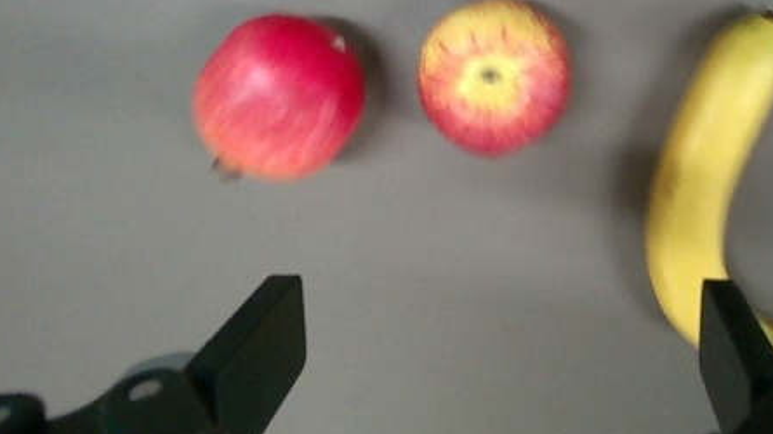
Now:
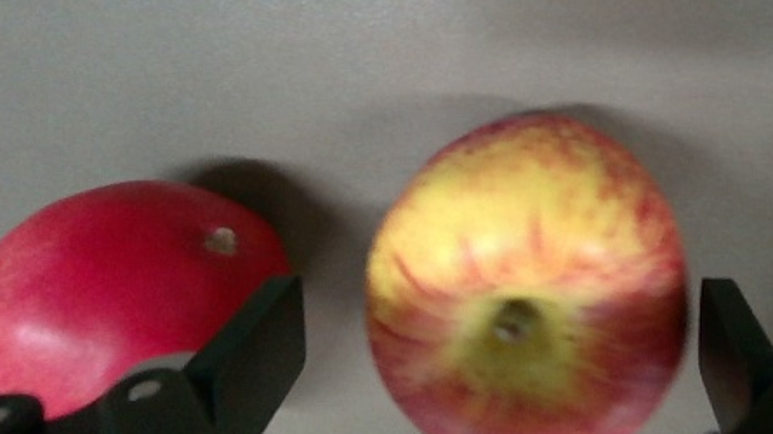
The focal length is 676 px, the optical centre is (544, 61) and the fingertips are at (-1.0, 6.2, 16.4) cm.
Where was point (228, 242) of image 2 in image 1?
[341, 46]
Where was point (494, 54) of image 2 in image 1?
out of view
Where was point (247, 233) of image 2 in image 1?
[348, 45]
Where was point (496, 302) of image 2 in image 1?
[482, 67]
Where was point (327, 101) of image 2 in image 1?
out of view
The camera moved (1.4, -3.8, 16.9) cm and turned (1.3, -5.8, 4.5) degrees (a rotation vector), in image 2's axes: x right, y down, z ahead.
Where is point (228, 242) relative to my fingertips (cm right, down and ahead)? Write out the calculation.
Same point in image 1: (341, 46)
Lens distortion: small
With the camera's turn undone = (341, 46) rotated by (-1.3, 5.8, -4.5) degrees = (414, 74)
Shift in x = 414 − 228 = 186 px
Pixels from centre = 414 − 544 = -130 px
Depth = (focal length × move right − pixels from centre × move ahead) / shift = (676 × 1.4 − (-130) × 16.9) / 186 = (946.4 − (-2197)) / 186 = 3143.4 / 186 = 16.9 cm
Right of the camera = (x − centre x) × depth / focal length = (228 − 544) × 16.9 / 676 = -7.9 cm
Down from the camera = (y − centre y) × depth / focal length = (242 − 61) × 16.9 / 676 = 4.5 cm
From the fingertips = (right, down, depth) − fingertips = (-7.9, 4.5, 16.9) − (-1.0, 6.2, 16.4) = (-6.9, -1.7, 0.5) cm
If I closed now, would that point be between the fingertips? no
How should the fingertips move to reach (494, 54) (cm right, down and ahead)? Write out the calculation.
Same point in image 1: out of view, so can't triangulate
Depth by eye ≈ 19.0 cm
Right of the camera = (x − centre x) × depth / focal length = (494 − 544) × 19.0 / 676 = -1.4 cm
Down from the camera = (y − centre y) × depth / focal length = (54 − 61) × 19.0 / 676 = -0.2 cm
From the fingertips = (right, down, depth) − fingertips = (-1.4, -0.2, 19.0) − (-1.0, 6.2, 16.4) = (-0.4, -6.4, 2.6) cm
If I closed now, would that point be between the fingertips? no
